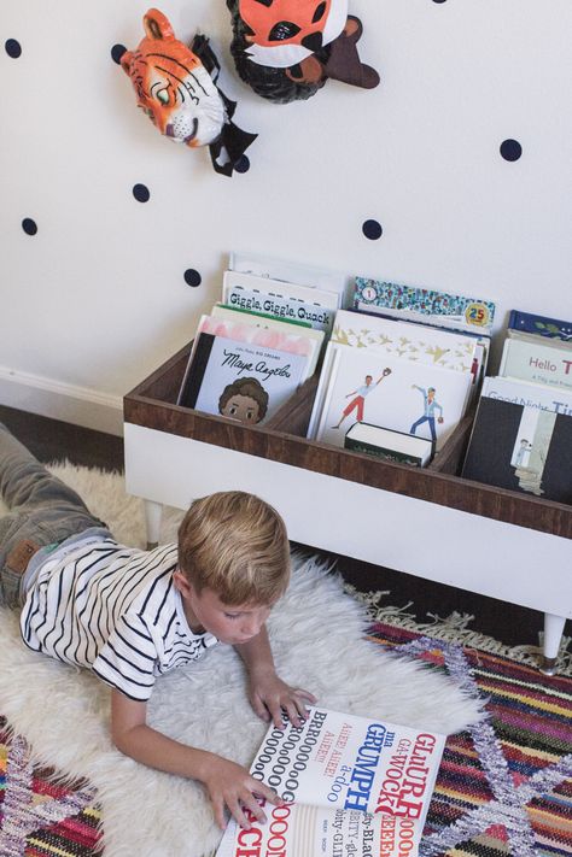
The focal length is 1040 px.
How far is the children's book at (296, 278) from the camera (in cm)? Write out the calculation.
Edge pixels: (230, 253), (346, 291)
Physical size ≈ 21.6 cm
Apparent size = √((346 - 230)² + (291 - 253)²) = 122 px
Distance = focal length · physical size / apparent size = 1040 · 21.6 / 122 = 184.1 cm
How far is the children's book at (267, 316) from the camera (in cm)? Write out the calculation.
Edge pixels: (213, 308), (309, 324)
Physical size ≈ 17.1 cm
Apparent size = √((309 - 213)² + (324 - 308)²) = 97 px
Distance = focal length · physical size / apparent size = 1040 · 17.1 / 97 = 183.3 cm
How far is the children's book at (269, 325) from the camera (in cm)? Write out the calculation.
Edge pixels: (214, 306), (316, 367)
Physical size ≈ 20.5 cm
Apparent size = √((316 - 214)² + (367 - 306)²) = 119 px
Distance = focal length · physical size / apparent size = 1040 · 20.5 / 119 = 179.2 cm
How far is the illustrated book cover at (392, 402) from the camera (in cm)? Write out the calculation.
Edge pixels: (324, 390), (460, 420)
Physical size ≈ 23.1 cm
Apparent size = √((460 - 324)² + (420 - 390)²) = 139 px
Distance = focal length · physical size / apparent size = 1040 · 23.1 / 139 = 172.8 cm
